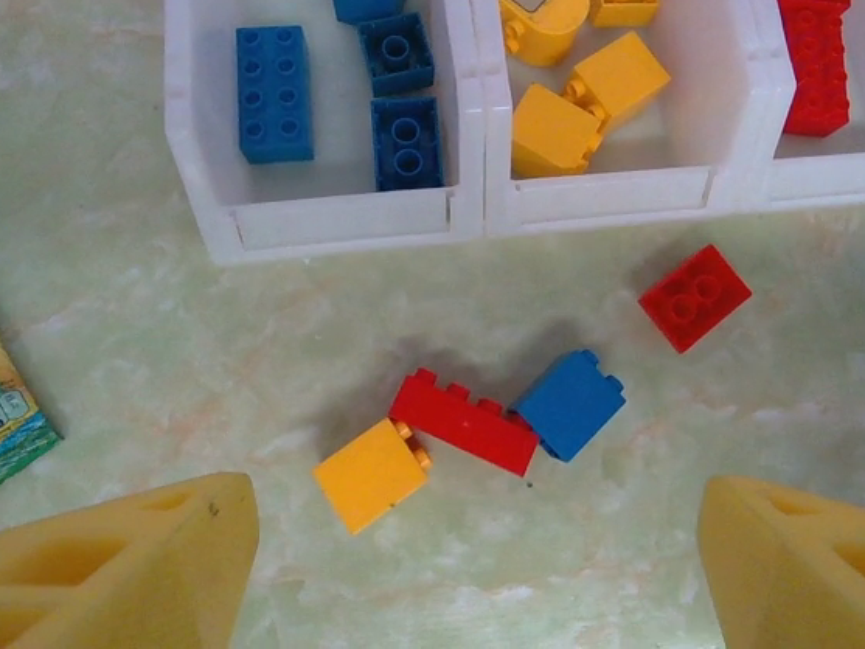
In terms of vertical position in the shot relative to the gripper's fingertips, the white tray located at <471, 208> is further up.
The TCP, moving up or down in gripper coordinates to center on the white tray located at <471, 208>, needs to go 3 cm down.
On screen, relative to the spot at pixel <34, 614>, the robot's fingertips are higher.
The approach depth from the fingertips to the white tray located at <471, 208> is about 18 cm.
